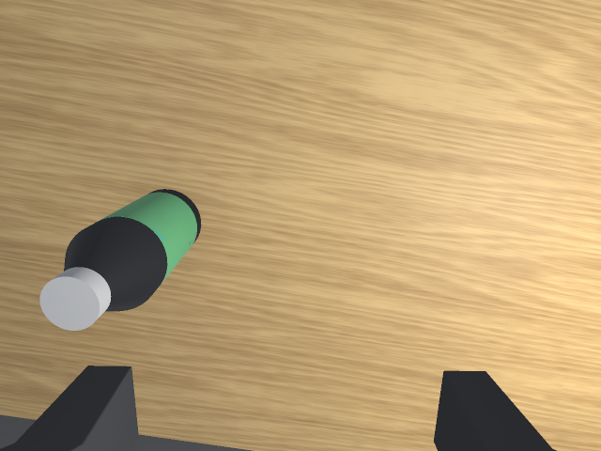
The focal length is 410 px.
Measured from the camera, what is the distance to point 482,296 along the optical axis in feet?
1.257

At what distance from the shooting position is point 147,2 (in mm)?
318

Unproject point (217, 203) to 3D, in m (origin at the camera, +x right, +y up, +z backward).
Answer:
(-0.072, 0.019, -0.360)

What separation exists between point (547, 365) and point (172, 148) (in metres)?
0.405

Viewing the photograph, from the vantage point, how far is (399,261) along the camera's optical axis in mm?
374

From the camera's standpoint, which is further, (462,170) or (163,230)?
(462,170)

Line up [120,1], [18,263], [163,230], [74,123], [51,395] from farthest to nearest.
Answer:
1. [51,395]
2. [18,263]
3. [74,123]
4. [120,1]
5. [163,230]

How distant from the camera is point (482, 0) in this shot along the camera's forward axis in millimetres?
317

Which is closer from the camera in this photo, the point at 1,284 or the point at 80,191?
the point at 80,191

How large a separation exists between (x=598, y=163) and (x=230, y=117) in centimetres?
31.2

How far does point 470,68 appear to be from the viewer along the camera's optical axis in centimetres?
33.0

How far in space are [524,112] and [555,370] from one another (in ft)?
0.826

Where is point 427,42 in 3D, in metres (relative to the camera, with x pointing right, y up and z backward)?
(0.100, 0.143, -0.325)

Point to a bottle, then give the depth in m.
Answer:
(121, 259), 0.235 m

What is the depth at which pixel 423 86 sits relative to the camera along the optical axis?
33.4 cm

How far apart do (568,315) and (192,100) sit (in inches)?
15.35

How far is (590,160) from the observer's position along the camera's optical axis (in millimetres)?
350

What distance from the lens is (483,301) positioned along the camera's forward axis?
1.262 ft
